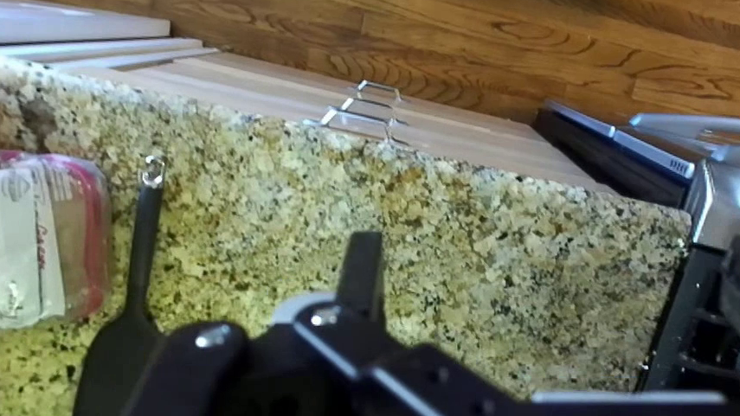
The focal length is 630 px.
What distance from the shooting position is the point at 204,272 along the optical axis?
73.3cm

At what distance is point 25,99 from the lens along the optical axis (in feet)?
2.272

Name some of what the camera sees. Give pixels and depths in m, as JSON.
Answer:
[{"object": "spatula", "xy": [113, 369], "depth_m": 0.761}, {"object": "plastic bag", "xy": [9, 239], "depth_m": 0.646}]

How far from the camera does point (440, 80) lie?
1.671 metres

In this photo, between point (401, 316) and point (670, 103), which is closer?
point (401, 316)

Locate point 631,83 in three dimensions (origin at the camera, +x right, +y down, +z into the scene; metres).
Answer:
(0.698, -0.334, 1.633)

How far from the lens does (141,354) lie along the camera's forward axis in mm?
753

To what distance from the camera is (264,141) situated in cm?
68.8

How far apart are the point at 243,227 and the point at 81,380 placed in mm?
265

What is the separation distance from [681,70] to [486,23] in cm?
53.8

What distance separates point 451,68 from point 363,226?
1.052 metres

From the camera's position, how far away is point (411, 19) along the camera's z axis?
163.4cm

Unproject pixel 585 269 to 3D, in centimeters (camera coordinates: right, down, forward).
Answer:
(24.8, 7.1, 70.7)

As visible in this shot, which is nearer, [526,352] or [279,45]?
[526,352]

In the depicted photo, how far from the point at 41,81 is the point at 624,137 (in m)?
0.789

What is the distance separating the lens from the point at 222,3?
1669 millimetres

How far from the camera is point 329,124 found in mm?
750

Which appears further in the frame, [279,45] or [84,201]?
[279,45]
